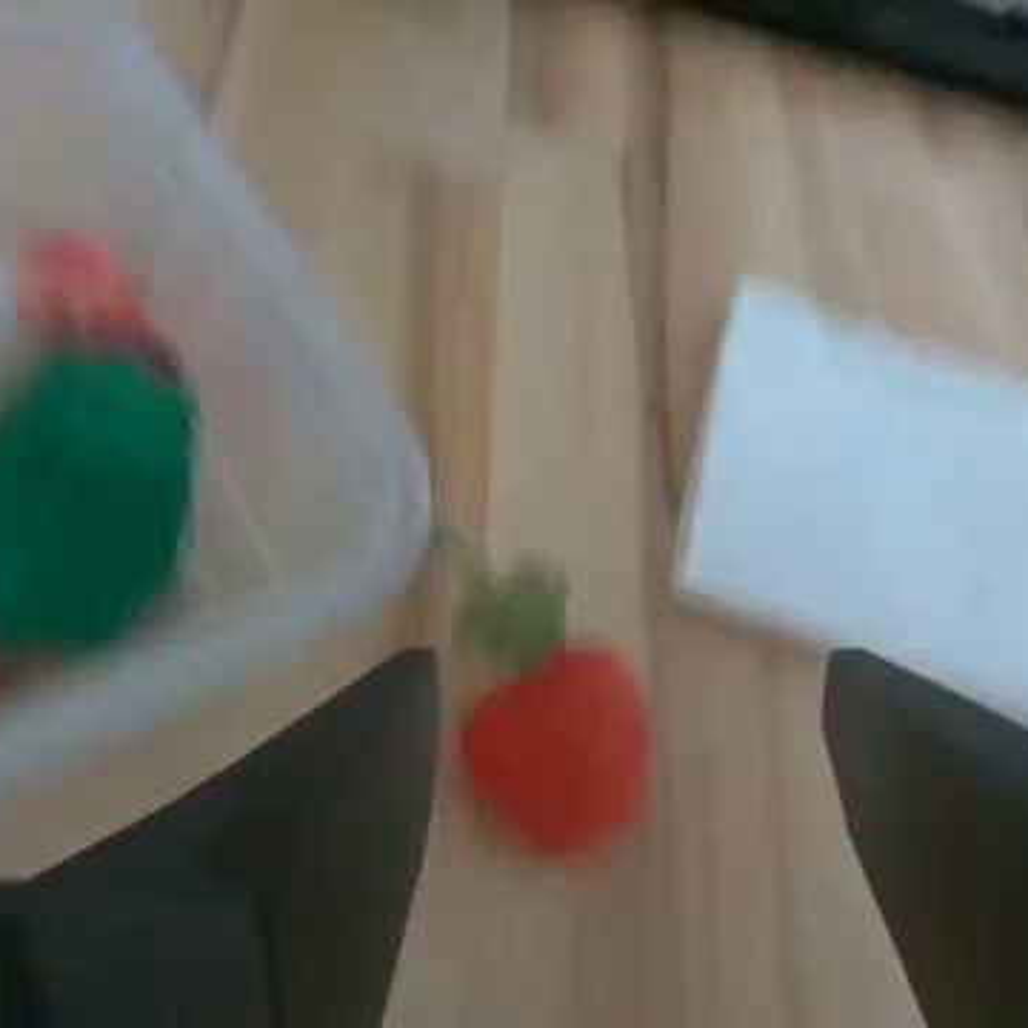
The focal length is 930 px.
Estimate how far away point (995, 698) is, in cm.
24.2
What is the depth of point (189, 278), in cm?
24.6
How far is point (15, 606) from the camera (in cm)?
17.3
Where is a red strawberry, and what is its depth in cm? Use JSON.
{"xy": [555, 729], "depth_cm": 19.4}
